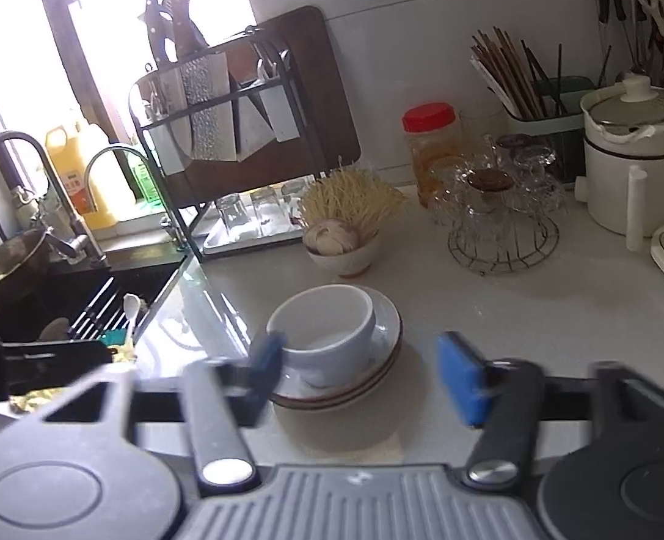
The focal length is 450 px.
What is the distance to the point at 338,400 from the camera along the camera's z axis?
45.9cm

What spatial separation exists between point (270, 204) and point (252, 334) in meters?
0.301

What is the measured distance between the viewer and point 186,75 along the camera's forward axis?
65.4 centimetres

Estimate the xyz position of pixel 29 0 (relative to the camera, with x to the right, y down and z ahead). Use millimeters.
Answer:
(-874, -722, 885)

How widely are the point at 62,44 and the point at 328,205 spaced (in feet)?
2.926

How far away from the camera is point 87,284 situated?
104.1 centimetres

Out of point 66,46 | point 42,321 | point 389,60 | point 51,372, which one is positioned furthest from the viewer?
point 42,321

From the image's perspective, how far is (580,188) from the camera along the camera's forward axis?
615 mm

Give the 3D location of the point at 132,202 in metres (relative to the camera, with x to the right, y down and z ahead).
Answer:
(-0.547, -0.174, 1.143)

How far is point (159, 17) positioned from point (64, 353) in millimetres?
635

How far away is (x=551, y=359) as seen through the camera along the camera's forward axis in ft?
1.472

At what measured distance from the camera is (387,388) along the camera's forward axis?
1.627ft

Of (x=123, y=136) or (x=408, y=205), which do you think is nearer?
(x=408, y=205)

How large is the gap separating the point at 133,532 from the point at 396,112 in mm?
811

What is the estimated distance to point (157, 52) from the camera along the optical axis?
0.629 meters

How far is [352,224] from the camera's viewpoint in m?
0.642

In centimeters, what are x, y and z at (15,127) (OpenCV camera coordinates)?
(-104.0, -42.9, 115.0)

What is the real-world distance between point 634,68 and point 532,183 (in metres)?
0.300

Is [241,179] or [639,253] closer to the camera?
[639,253]

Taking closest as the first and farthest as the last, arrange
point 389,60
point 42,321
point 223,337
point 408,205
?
1. point 223,337
2. point 389,60
3. point 408,205
4. point 42,321

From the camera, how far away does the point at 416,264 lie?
663mm

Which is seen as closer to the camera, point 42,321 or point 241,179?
point 241,179

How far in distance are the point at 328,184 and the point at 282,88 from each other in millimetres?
165
